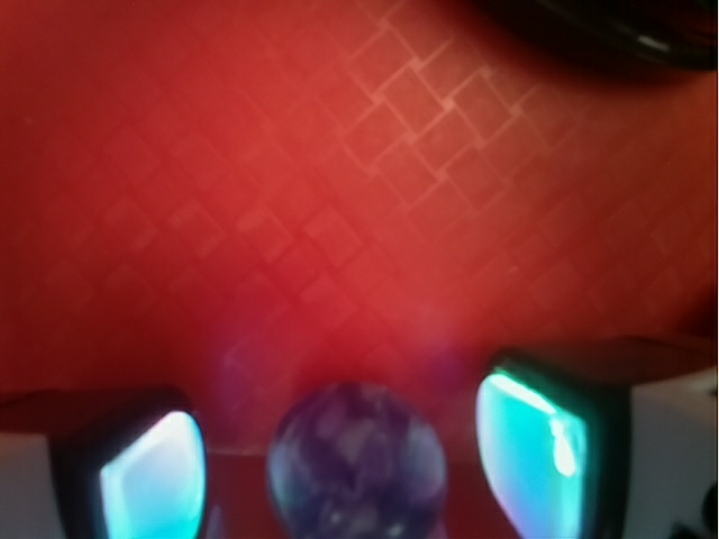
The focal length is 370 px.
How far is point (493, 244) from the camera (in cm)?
6.1
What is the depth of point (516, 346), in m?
0.06
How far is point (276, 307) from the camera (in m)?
0.06
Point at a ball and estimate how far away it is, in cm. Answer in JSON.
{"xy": [357, 459], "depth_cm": 4.5}
